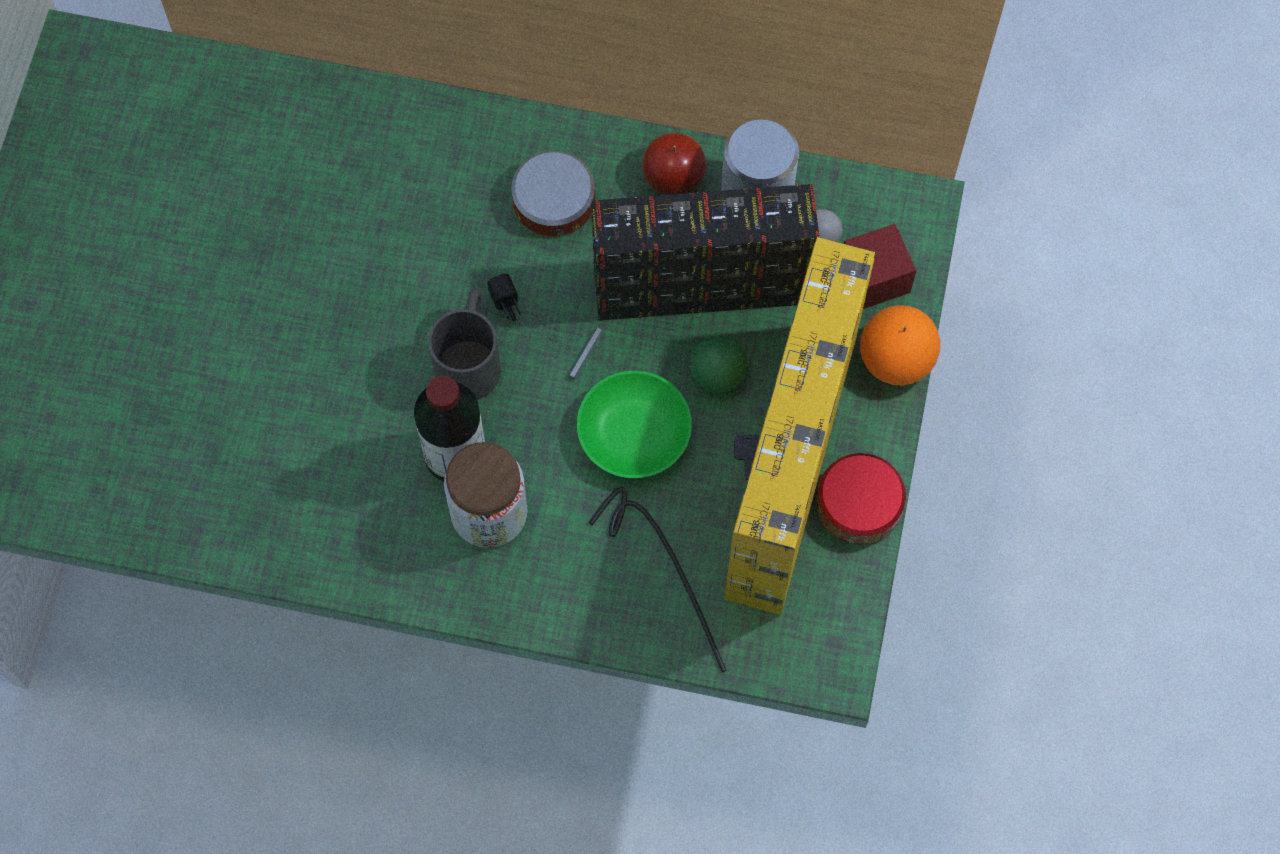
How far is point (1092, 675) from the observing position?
2884 mm

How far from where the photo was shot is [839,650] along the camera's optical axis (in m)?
2.237

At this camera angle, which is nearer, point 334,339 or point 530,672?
point 334,339

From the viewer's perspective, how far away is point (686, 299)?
2.326m

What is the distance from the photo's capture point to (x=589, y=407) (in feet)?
7.566

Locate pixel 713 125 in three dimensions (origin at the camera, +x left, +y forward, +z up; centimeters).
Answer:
(-9.2, 292.6, 37.8)

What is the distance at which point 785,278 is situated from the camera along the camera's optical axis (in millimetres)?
2299

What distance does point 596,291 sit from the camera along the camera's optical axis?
2.337m

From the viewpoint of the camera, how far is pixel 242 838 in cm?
280.9

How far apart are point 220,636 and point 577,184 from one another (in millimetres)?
861

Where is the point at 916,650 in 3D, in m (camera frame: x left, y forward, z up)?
(-0.343, 2.894, -0.277)

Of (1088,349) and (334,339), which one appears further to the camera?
(1088,349)

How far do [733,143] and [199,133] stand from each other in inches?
22.29

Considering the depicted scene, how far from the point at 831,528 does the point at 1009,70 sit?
44.78 inches

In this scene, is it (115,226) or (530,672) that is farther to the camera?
(530,672)

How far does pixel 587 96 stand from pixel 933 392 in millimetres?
586

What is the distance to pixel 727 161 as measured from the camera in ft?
7.555
